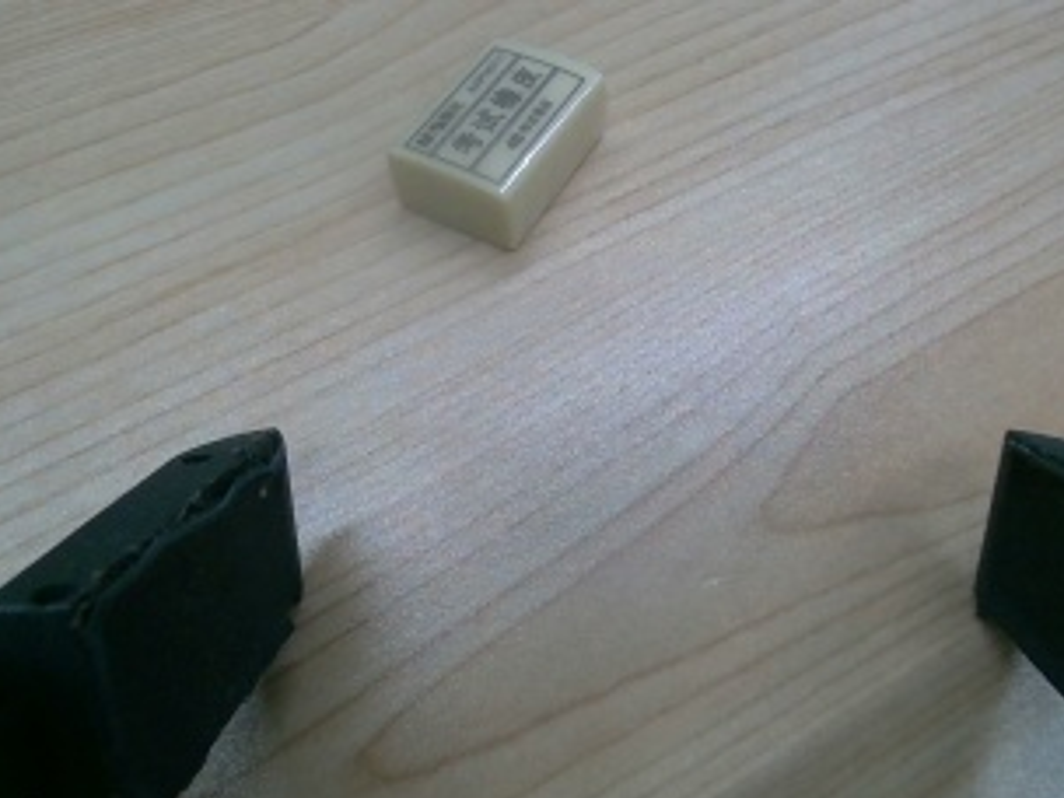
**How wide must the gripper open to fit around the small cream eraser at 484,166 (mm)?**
Approximately 23 mm

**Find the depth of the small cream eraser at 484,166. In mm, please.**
Approximately 115 mm

